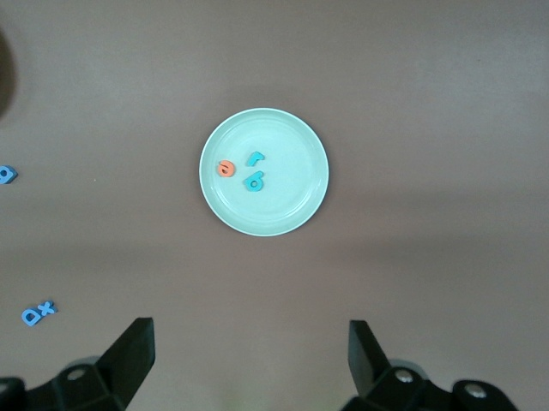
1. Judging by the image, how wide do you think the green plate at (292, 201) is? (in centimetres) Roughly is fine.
20 cm
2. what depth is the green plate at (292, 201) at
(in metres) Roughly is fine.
0.54 m
